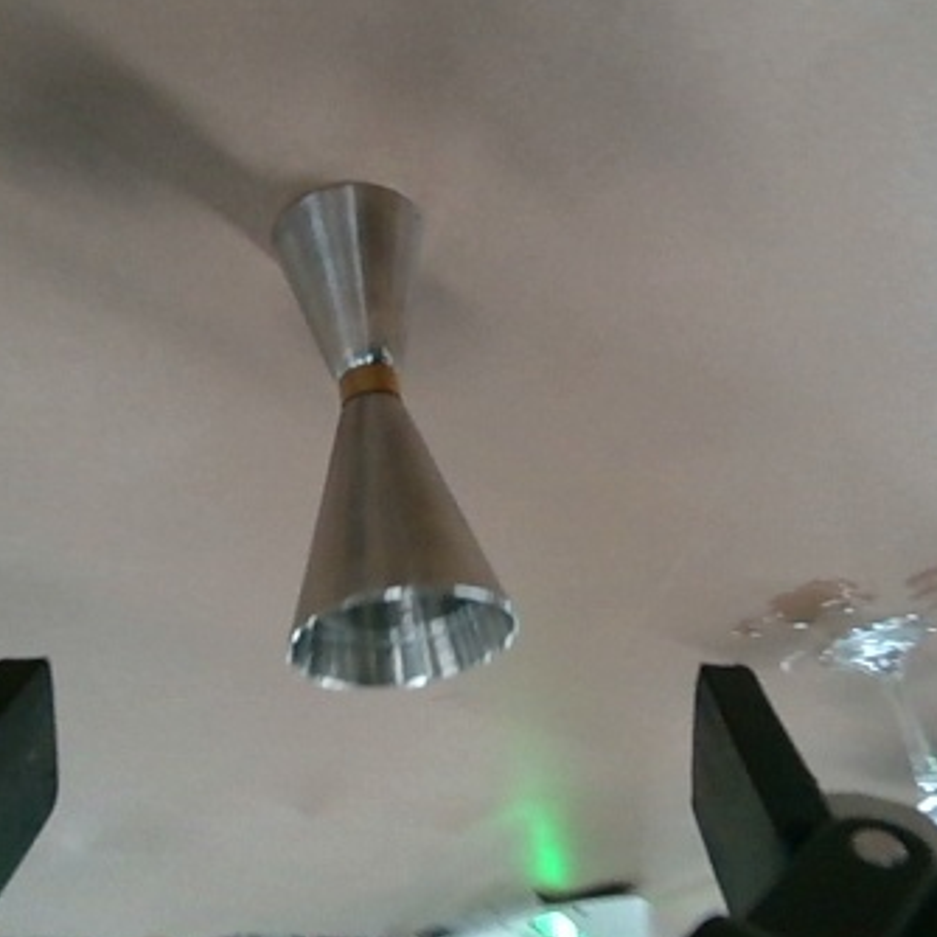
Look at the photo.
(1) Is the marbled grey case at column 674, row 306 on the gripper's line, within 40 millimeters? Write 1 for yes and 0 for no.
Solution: No marbled grey case in view, so I can't say.
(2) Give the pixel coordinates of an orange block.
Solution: The camera can't see the orange block from here.
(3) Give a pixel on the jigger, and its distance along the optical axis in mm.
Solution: column 377, row 503, 222 millimeters
